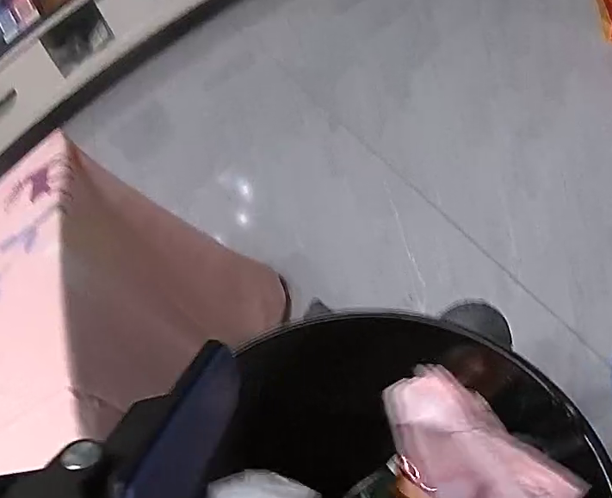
d(point (489, 468), point (437, 331)) (inches):
2.5
measured distance point (27, 119) to point (519, 20) (inches):
66.3
point (122, 218) / point (27, 55) distance (inches):
57.1
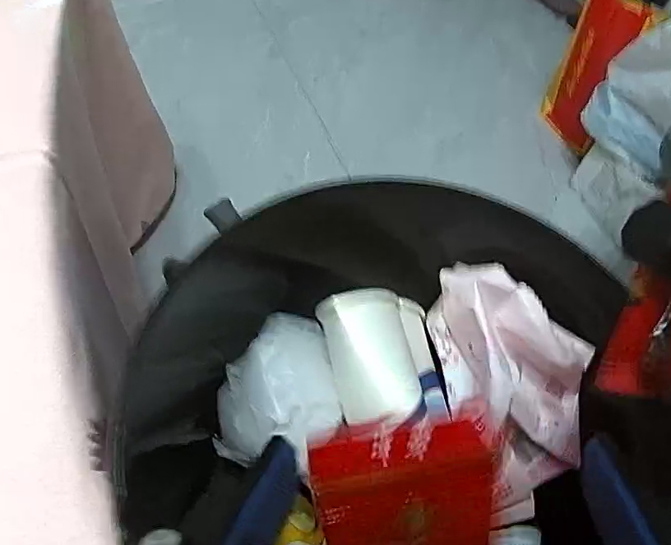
d(point (622, 419), point (535, 164)) (inches):
32.3
measured distance point (227, 270) to point (10, 339) (inches):
3.3
point (362, 321) / point (480, 9) distance (inches):
56.5
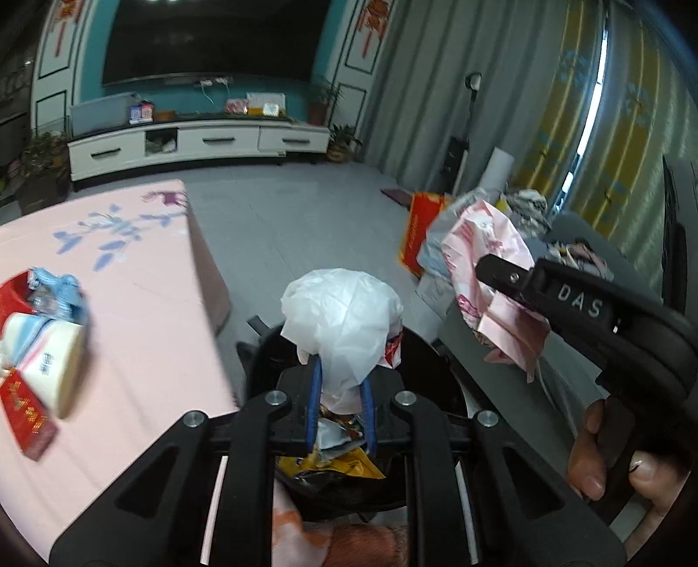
d(point (306, 132), point (243, 85)) (inches):
26.2
measured distance point (176, 125) to point (423, 201) (inches):
62.9
point (427, 84) / point (442, 170) distance (inches):
36.6
